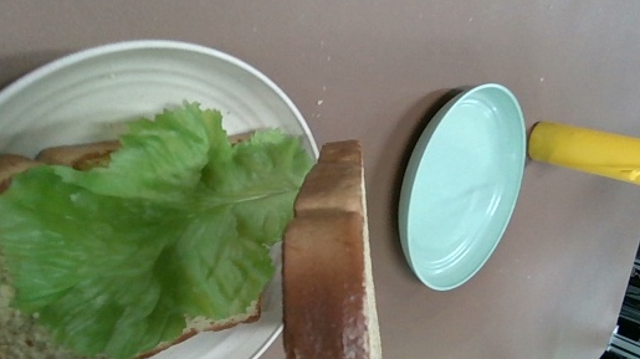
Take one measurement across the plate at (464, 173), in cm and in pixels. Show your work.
Real span: about 19.7 cm
Opposite edges: (432, 287), (490, 84)
Apparent span = sqrt((490 - 432)^2 + (287 - 84)^2) = 211 px
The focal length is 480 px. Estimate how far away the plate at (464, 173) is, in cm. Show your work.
Distance from the camera = focal length * real span / apparent span = 480 * 19.7 / 211 = 44.8 cm
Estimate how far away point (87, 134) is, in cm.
21.6
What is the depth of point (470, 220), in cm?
52.0
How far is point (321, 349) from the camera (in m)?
0.105
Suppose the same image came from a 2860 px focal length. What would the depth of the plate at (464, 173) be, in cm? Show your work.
Distance from the camera = focal length * real span / apparent span = 2860 * 19.7 / 211 = 267.0 cm
